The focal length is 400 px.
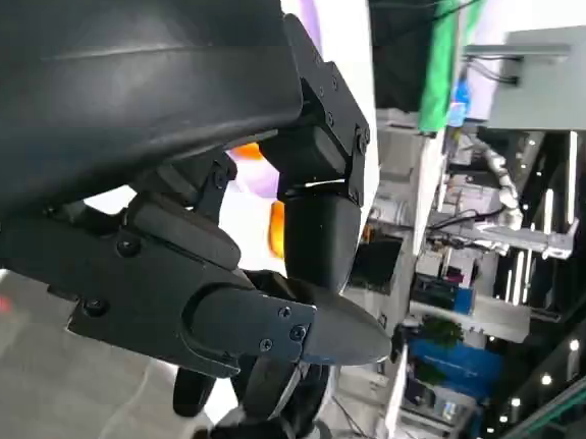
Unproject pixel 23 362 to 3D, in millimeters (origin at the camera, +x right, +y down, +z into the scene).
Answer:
(-675, 360, 1018)

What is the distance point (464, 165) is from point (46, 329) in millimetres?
2293

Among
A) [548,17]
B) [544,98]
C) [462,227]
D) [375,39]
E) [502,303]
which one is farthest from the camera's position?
[502,303]

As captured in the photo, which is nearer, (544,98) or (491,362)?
(544,98)

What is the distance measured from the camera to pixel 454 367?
4.968 meters

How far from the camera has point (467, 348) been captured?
16.263 ft

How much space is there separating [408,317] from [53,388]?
4.759m

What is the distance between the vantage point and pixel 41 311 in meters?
1.040

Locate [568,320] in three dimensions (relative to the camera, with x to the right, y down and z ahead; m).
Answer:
(3.132, 1.154, 4.385)

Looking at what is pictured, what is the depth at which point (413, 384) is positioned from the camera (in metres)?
5.099

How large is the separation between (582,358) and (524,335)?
0.879m

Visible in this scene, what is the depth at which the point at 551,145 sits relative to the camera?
4910 mm

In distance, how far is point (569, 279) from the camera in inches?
176.05

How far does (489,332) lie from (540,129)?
4.305 m

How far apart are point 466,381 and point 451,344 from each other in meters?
0.472

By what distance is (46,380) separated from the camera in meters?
1.084

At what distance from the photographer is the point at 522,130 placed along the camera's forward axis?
1287 millimetres

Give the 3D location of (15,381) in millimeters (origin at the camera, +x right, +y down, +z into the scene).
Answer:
(-687, 404, 1006)

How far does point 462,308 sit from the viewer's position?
16.301 feet

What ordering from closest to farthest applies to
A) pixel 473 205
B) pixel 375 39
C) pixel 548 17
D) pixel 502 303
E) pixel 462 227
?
pixel 375 39
pixel 548 17
pixel 462 227
pixel 473 205
pixel 502 303

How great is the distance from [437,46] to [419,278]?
4.732 m

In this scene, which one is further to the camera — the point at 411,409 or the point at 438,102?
the point at 411,409
